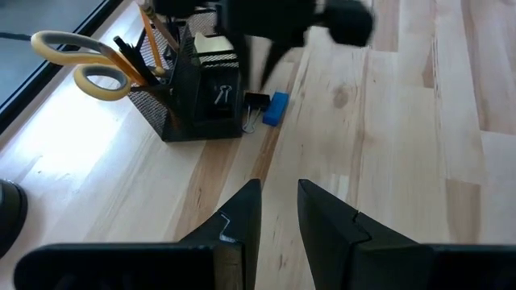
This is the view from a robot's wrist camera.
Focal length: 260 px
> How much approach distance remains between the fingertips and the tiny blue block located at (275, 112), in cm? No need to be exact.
23 centimetres
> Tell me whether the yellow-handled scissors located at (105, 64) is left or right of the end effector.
Left
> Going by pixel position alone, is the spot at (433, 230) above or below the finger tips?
Below
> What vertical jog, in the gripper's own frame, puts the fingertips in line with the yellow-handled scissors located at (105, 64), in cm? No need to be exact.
Up by 5 centimetres
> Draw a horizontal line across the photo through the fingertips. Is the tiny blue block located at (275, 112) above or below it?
Above
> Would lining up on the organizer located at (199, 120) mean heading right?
No
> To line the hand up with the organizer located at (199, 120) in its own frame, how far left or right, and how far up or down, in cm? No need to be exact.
Left by 8 centimetres, down by 2 centimetres
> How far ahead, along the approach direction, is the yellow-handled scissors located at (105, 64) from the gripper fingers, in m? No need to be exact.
0.14 metres
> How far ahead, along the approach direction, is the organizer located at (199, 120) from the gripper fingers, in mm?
214 millimetres
